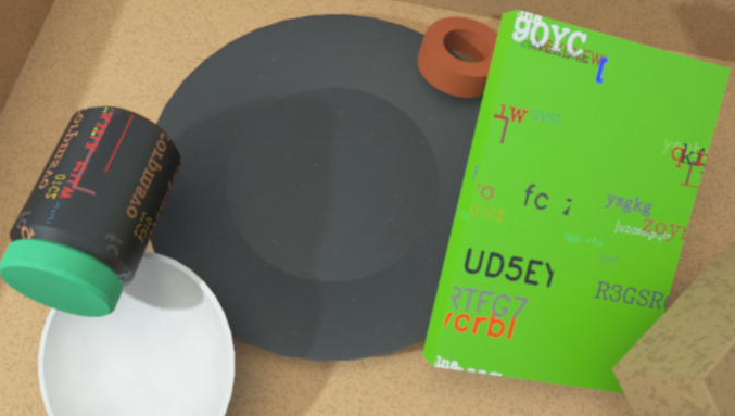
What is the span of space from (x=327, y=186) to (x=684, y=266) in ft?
0.762

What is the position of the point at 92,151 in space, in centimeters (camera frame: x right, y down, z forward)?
(-13.9, -2.9, 34.9)

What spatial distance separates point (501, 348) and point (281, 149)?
19.6 cm

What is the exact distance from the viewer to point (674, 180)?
38.9cm

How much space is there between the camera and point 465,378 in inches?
16.51

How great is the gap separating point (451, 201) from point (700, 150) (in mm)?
146

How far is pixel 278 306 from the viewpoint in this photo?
42.2 cm

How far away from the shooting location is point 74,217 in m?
0.330

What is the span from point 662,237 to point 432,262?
0.430 feet

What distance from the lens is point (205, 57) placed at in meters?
0.502

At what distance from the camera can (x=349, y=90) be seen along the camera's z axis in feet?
1.606

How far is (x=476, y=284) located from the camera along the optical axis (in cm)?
37.0

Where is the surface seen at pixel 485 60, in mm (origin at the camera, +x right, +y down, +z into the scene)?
(77, -96, 459)

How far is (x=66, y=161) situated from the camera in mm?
347

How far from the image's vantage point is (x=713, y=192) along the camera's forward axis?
470mm

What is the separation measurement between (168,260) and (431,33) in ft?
0.737

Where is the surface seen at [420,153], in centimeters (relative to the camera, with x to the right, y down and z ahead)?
(3.6, -3.6, 47.2)
